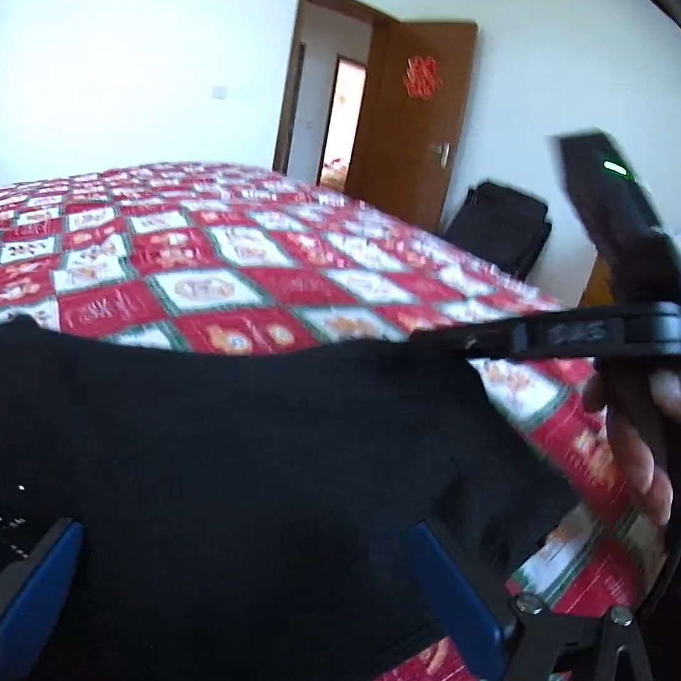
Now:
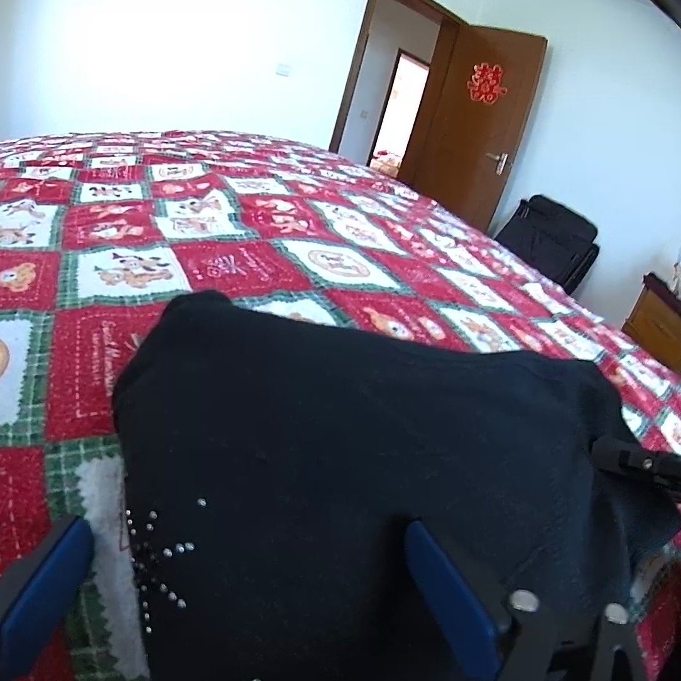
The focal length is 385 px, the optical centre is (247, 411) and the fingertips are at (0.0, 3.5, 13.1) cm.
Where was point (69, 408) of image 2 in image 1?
out of view
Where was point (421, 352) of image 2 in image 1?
[220, 361]
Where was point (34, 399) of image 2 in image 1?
out of view
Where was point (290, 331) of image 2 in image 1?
[88, 352]
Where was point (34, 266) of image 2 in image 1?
out of view
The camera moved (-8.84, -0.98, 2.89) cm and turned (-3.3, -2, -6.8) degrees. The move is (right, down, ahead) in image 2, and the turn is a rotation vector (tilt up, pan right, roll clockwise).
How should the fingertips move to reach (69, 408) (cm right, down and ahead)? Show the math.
In image 1: out of view, so can't triangulate
Depth by eye ~ 14.2 cm
Right of the camera ~ -7.1 cm
Down from the camera ~ -0.1 cm
Offset = (right, down, depth) - fingertips = (-7.1, -0.1, 14.2) - (0.0, 3.5, 13.1) = (-7.1, -3.6, 1.1) cm
Between the fingers? no
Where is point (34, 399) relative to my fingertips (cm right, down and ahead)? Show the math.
In image 1: out of view, so can't triangulate
Depth by eye ~ 14.1 cm
Right of the camera ~ -8.7 cm
Down from the camera ~ -0.5 cm
Offset = (right, down, depth) - fingertips = (-8.7, -0.5, 14.1) - (0.0, 3.5, 13.1) = (-8.7, -4.0, 1.0) cm
Between the fingers? no
